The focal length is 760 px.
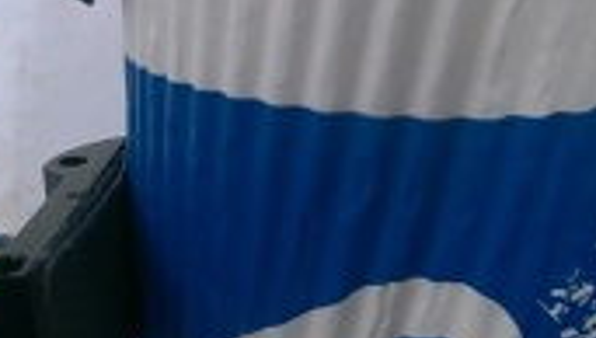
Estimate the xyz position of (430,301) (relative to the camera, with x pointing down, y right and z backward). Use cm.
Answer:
(1.1, 1.1, -6.3)

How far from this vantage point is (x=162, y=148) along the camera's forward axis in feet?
0.229

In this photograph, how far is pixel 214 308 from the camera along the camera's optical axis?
69 mm

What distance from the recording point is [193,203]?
0.067 metres

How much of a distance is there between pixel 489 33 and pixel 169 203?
0.106 feet

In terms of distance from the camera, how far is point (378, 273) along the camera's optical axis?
0.062 meters

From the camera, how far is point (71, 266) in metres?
0.069

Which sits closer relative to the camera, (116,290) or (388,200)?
(388,200)

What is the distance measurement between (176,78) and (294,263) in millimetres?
18

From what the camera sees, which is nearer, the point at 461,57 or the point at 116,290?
the point at 461,57

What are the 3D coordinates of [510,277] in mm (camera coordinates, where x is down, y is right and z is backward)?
(9, 18, -63)

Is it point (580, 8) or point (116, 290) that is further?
point (116, 290)

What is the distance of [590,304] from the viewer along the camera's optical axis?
6.7 cm

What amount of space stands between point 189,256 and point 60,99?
13.1 cm

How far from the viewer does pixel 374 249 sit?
6.1 centimetres

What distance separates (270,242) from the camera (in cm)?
6.4

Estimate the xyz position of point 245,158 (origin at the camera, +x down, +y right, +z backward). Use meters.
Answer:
(-0.001, -0.004, -0.062)

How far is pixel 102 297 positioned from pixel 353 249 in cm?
2.9

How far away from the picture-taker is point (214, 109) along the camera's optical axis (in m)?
0.062

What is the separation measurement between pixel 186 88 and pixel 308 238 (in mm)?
16
